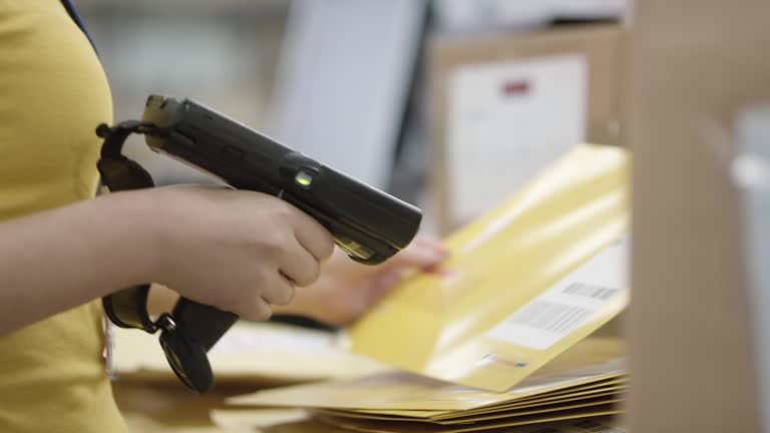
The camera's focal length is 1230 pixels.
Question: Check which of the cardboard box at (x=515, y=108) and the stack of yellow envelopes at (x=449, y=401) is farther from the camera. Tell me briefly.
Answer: That would be the cardboard box.

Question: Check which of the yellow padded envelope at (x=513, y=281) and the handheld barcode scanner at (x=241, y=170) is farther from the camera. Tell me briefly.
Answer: That would be the yellow padded envelope.

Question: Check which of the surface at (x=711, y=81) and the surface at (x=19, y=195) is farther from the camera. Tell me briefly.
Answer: That would be the surface at (x=19, y=195).

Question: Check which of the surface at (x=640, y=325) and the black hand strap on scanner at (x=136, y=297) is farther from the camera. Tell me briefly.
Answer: That would be the black hand strap on scanner at (x=136, y=297).

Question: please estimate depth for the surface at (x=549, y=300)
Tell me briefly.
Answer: The surface at (x=549, y=300) sits about 85.4cm away.

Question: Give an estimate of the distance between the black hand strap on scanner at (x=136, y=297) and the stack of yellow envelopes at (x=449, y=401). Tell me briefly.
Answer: Estimated: 21.2cm.

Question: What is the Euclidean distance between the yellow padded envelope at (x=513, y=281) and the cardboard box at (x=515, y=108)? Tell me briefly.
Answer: 37.2cm

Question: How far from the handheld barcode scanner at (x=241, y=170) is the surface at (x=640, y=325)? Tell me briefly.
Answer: It's about 27.0cm.

